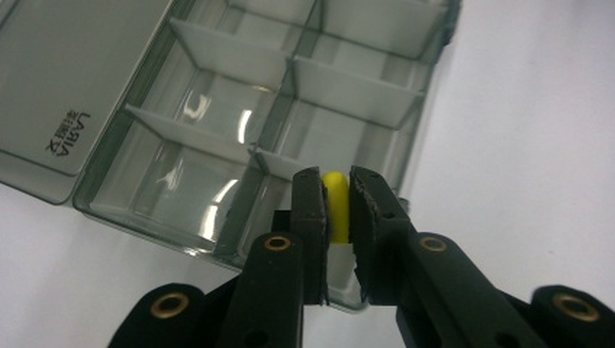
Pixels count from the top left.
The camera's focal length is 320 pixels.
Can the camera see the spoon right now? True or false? false
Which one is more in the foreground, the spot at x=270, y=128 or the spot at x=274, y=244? the spot at x=274, y=244
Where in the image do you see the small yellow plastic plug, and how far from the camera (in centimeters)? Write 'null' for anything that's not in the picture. x=334, y=208, 9.3cm
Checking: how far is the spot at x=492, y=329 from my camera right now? 4.7cm
